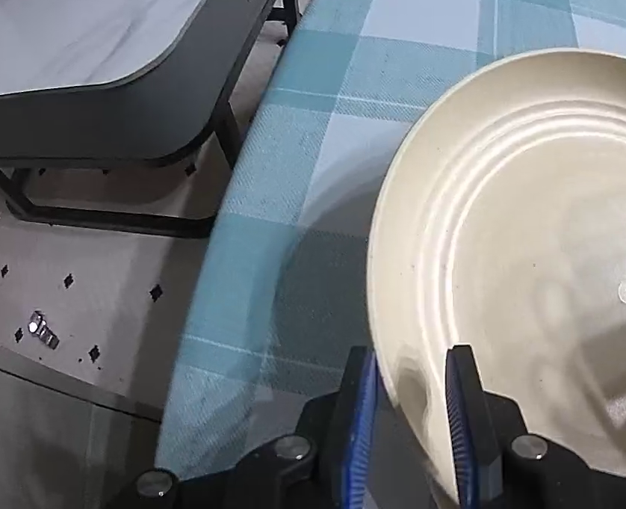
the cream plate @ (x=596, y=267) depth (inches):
5.8
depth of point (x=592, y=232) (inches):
5.9
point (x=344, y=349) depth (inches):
7.3
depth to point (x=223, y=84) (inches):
23.1
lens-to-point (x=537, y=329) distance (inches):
5.6
